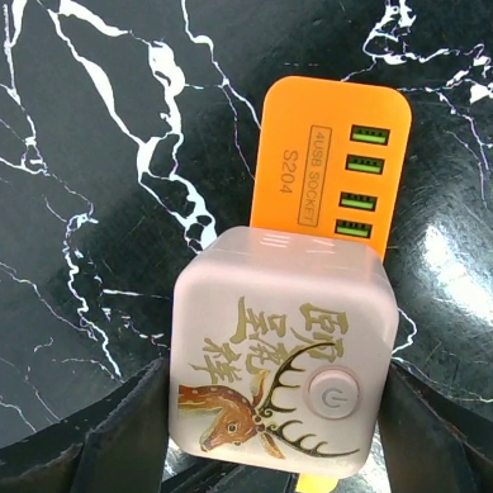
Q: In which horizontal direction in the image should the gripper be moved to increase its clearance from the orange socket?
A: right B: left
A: B
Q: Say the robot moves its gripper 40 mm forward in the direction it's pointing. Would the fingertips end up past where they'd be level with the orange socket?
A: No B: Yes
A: A
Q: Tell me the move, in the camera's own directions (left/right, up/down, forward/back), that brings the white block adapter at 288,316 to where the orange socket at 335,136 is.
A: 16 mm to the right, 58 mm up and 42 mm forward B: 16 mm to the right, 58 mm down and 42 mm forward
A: A
